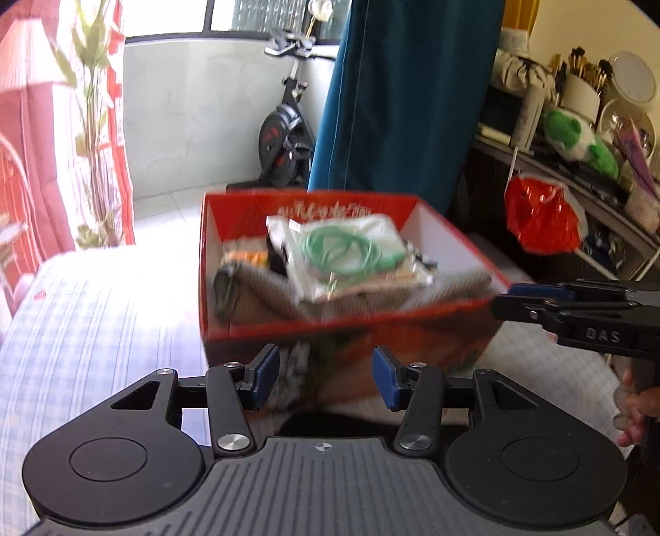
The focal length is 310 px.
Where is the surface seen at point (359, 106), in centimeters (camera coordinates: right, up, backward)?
(5.5, 27.9, -44.3)

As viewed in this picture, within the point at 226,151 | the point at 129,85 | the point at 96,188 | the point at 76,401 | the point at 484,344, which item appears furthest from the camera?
the point at 226,151

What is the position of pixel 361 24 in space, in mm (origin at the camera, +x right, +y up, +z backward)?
(56, 387, -348)

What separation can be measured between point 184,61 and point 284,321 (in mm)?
1882

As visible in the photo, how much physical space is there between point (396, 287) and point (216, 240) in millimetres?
204

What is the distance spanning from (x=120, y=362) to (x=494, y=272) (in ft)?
1.420

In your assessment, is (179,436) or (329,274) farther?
(329,274)

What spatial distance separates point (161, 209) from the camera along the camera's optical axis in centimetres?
159.1

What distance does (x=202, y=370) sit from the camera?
30.0 centimetres

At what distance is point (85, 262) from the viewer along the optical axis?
1.304 feet

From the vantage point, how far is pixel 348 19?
33.9 centimetres

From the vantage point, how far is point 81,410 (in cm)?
22.1

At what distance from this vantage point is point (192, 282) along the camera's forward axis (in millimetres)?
408

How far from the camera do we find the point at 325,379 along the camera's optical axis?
0.251 m

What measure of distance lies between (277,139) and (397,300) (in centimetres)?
156.1

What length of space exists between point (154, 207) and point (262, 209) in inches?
62.49

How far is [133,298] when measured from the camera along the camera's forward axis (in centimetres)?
36.0

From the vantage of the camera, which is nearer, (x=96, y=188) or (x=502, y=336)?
(x=502, y=336)

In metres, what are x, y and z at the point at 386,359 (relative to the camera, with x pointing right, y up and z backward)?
(0.024, -0.032, -0.116)

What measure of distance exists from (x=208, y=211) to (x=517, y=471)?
346 millimetres

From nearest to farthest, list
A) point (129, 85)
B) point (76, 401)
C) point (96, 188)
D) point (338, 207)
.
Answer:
point (76, 401)
point (338, 207)
point (96, 188)
point (129, 85)

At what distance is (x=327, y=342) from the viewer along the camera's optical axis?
8.58 inches

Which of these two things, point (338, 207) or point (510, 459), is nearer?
point (510, 459)
